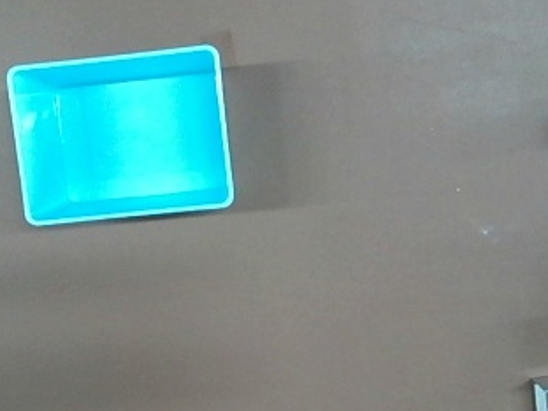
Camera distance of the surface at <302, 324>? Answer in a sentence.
The depth of the surface at <302, 324> is 21.3 in.
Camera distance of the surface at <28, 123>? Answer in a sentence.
The depth of the surface at <28, 123> is 18.9 in.
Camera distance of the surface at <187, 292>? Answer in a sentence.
The depth of the surface at <187, 292> is 21.3 in.
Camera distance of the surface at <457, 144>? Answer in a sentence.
The depth of the surface at <457, 144> is 20.8 in.
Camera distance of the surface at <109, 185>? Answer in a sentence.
The depth of the surface at <109, 185> is 21.0 in.
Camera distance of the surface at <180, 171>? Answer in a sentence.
The depth of the surface at <180, 171> is 21.0 in.
